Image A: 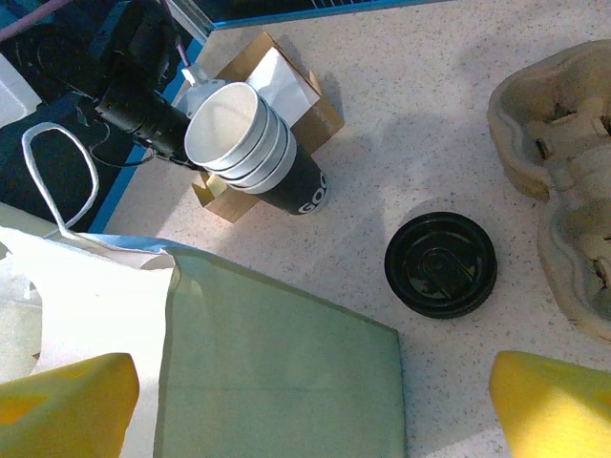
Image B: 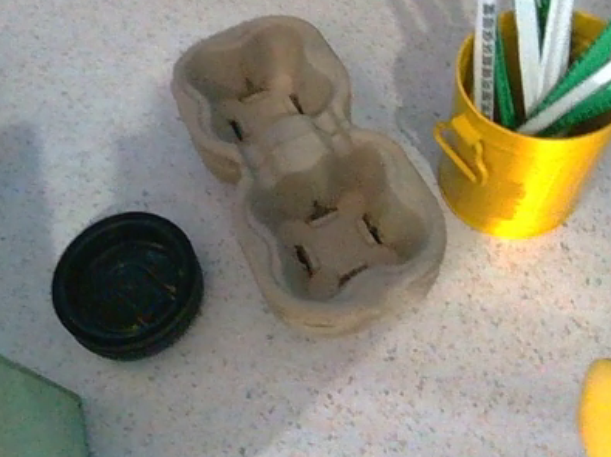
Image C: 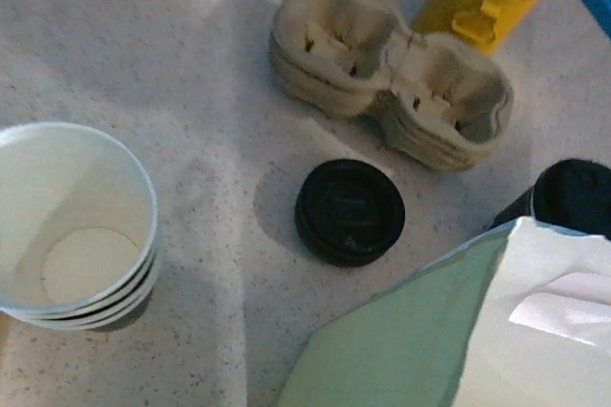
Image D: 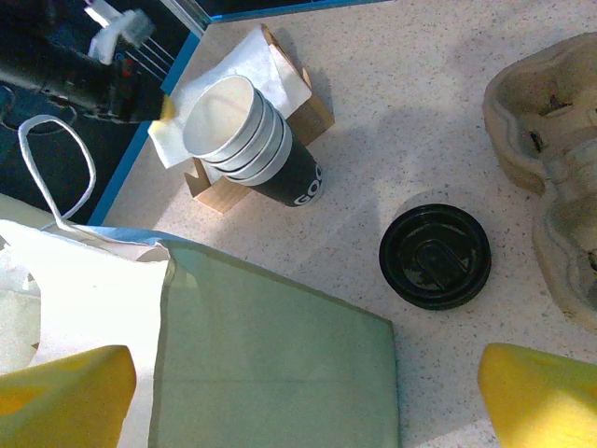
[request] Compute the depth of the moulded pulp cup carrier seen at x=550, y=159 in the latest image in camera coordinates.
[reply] 10.0 inches
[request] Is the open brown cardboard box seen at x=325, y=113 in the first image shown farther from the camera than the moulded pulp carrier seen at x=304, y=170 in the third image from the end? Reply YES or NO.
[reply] YES
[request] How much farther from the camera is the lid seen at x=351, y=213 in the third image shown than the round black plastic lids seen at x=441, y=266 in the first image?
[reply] 2.5 inches
